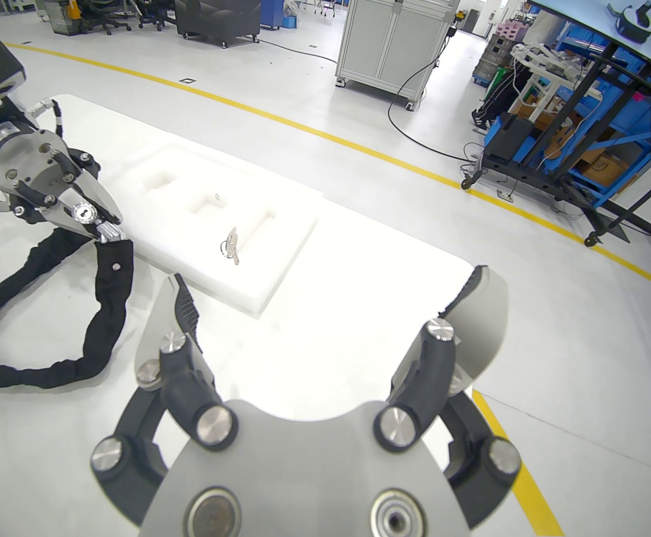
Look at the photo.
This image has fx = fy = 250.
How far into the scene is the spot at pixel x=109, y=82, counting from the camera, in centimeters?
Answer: 201.2 centimeters
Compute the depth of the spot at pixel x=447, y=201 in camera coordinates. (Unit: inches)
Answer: 62.7 inches
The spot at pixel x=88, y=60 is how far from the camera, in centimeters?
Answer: 227.3 centimeters
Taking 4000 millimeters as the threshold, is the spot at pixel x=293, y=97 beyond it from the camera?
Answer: No
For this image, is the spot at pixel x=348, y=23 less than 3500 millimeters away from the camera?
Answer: Yes
